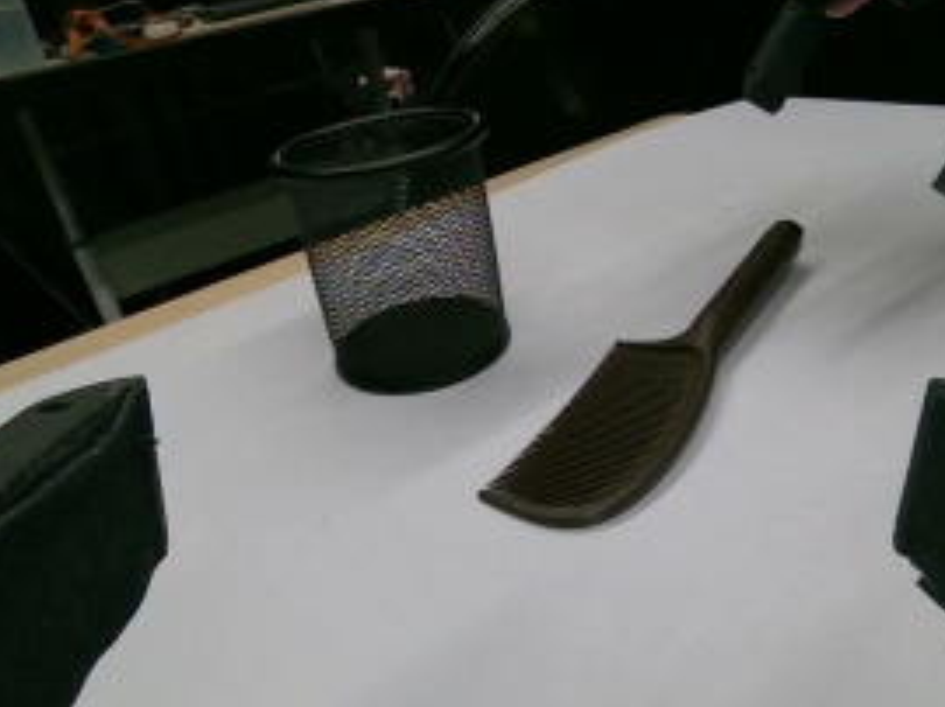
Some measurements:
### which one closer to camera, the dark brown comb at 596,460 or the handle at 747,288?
dark brown comb

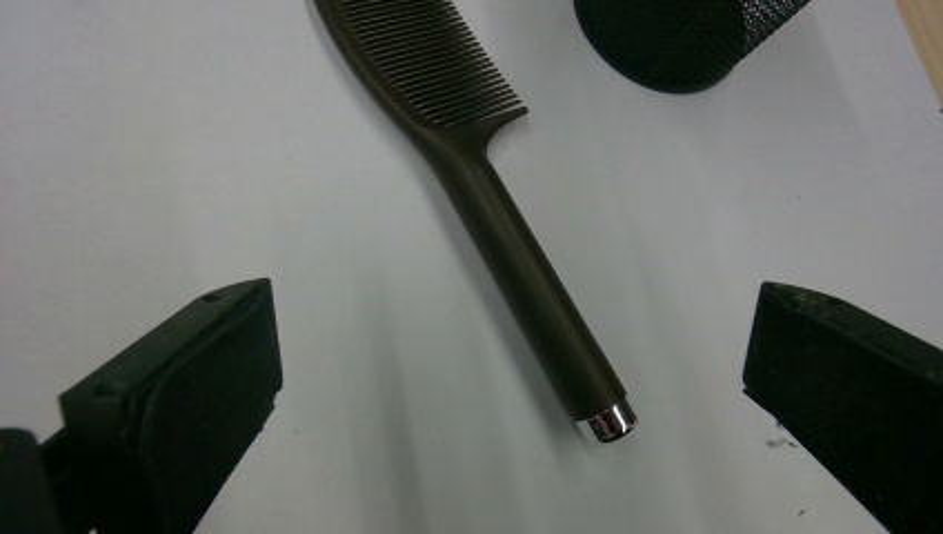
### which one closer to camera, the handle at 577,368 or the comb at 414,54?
handle

